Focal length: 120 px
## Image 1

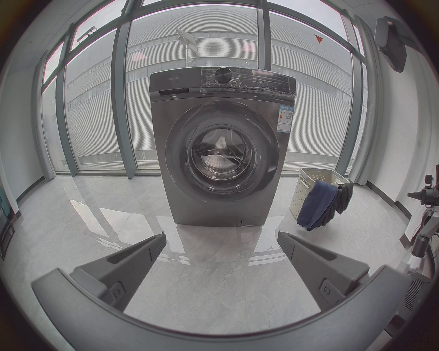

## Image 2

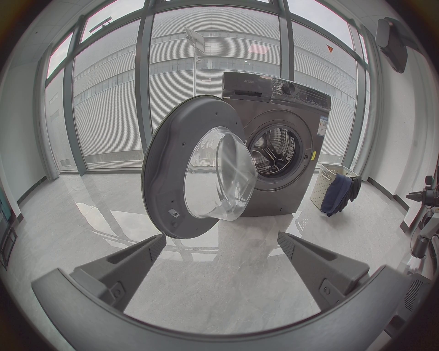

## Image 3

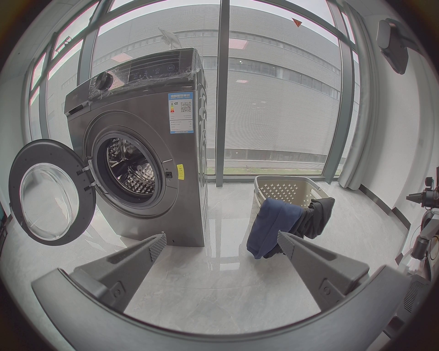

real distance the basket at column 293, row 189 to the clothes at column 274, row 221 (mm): 382
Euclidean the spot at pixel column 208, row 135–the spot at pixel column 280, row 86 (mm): 845
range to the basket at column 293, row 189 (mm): 675
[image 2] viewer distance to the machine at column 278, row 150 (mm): 777
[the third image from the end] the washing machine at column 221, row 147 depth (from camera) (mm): 498
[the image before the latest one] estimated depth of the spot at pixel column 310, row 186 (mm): 1160
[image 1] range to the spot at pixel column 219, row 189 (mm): 591
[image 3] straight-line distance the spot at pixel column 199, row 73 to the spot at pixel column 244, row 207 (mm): 885
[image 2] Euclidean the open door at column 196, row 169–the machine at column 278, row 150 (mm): 710
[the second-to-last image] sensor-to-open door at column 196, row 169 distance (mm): 269
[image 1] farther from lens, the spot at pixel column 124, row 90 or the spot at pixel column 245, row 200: spot at pixel column 124, row 90
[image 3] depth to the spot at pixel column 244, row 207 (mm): 917
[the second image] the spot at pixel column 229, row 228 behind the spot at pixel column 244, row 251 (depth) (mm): 144
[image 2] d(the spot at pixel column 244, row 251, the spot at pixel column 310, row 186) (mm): 1106
